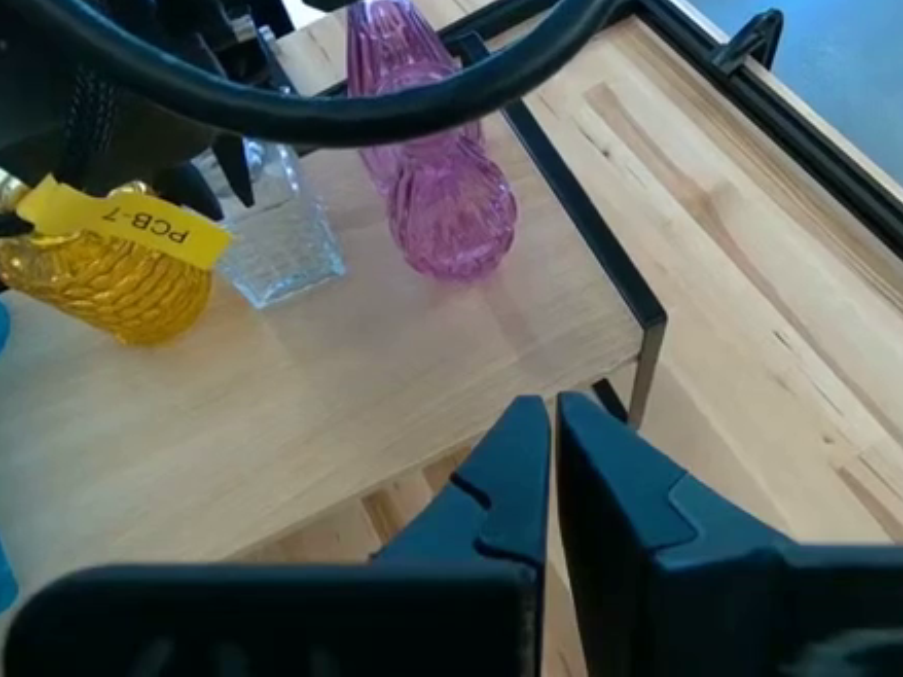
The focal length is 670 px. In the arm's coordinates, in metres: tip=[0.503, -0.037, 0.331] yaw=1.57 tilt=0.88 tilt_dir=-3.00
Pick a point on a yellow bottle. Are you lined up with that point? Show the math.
Yellow bottle: at (130, 289)
Where the gripper would land, going straight down: (595, 604)
Gap right in the image ≈ -0.196 m
Gap up in the image ≈ 0.118 m
Image right, in the arm's axes = (cos(yaw), sin(yaw)) = (cos(1.57), sin(1.57)) = (0.001, 1.000)
Image up, in the arm's axes = (-sin(yaw), cos(yaw)) = (-1.000, 0.001)
Move = gap right · image right + gap up · image up = -0.196 · (0.001, 1.000) + 0.118 · (-1.000, 0.001) = (-0.118, -0.196) m
Target = tip + move = (0.503, -0.037) + (-0.118, -0.196) = (0.385, -0.233) m
Distance to move = √((-0.118)² + (-0.196)²) = 0.229 m
Lined up (within 0.02 m)? 0.229 ≥ 0.02, so no
